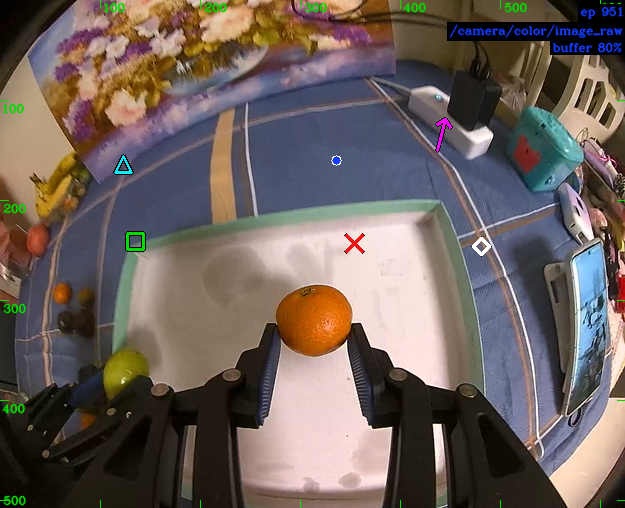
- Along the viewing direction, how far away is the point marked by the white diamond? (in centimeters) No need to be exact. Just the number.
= 17
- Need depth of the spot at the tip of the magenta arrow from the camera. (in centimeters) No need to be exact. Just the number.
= 20
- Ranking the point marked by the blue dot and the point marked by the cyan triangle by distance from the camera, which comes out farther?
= point marked by the cyan triangle
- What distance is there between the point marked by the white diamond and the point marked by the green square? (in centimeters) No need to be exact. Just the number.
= 36
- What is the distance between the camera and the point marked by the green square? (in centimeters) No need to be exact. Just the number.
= 23
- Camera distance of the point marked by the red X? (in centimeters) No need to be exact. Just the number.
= 19
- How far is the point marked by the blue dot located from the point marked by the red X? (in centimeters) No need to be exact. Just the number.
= 9
